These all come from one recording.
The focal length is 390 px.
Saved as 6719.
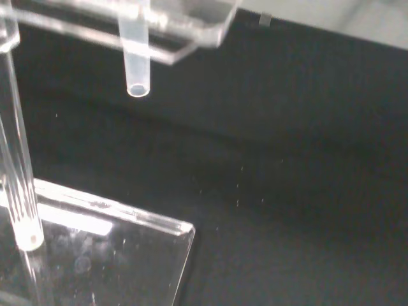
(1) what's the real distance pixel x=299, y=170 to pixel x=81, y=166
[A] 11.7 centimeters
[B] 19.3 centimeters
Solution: B
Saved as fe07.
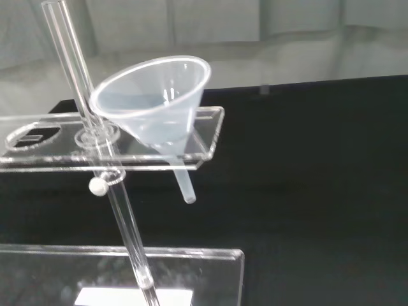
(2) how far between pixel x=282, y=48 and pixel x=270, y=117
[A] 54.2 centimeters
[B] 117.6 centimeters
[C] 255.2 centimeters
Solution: A
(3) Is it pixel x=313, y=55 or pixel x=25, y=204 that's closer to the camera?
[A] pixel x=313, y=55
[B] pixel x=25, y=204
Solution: B
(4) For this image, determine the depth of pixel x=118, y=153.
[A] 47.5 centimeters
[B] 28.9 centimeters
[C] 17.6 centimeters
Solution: B
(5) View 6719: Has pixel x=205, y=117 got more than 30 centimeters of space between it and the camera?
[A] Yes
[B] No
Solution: A
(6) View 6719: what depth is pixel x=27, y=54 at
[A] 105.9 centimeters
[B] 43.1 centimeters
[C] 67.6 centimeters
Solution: B
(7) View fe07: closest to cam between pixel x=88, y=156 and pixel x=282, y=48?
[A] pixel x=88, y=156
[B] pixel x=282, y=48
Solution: A
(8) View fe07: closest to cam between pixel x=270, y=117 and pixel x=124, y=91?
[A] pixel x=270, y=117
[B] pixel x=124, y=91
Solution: B
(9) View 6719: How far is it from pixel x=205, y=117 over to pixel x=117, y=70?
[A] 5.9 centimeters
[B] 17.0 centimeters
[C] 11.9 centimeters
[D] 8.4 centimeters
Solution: C
